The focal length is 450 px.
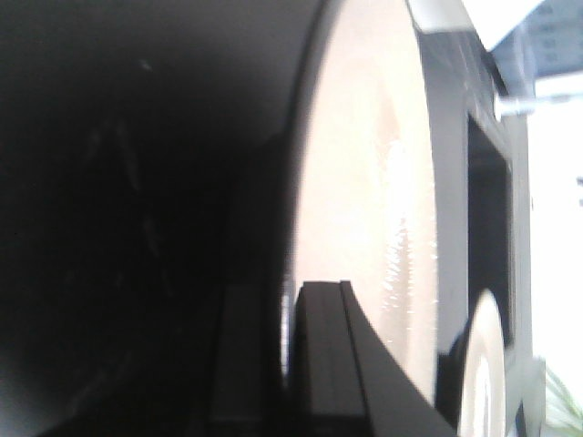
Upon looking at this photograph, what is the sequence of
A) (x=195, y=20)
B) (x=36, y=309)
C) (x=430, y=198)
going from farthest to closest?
(x=430, y=198) → (x=195, y=20) → (x=36, y=309)

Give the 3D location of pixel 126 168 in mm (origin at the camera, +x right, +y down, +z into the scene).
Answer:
(-49, -10, 144)

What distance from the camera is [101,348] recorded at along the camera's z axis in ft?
0.44

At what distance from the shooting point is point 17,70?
0.12m

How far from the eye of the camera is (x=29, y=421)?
0.391 ft

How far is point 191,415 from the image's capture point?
0.07 metres

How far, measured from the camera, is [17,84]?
115 millimetres

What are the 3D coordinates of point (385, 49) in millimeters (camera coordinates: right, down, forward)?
(44, -63, 190)

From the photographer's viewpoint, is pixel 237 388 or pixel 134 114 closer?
pixel 237 388

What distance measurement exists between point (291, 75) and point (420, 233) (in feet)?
0.39

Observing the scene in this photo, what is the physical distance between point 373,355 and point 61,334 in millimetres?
89

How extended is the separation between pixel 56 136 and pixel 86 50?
2.7cm

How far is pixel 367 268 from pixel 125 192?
5.02 inches

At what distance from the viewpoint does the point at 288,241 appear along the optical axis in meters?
0.09

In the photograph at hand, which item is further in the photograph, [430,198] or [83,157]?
[430,198]

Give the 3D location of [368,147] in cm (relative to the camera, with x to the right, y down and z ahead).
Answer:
(4.2, -2.4, 21.2)

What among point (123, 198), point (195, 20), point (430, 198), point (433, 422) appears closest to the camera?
point (433, 422)

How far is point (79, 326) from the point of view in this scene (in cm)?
12.9

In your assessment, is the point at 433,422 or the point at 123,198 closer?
the point at 433,422

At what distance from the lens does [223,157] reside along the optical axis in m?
0.18

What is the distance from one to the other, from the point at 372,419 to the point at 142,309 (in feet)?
0.33

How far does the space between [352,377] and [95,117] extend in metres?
0.10

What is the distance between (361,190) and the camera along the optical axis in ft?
0.70
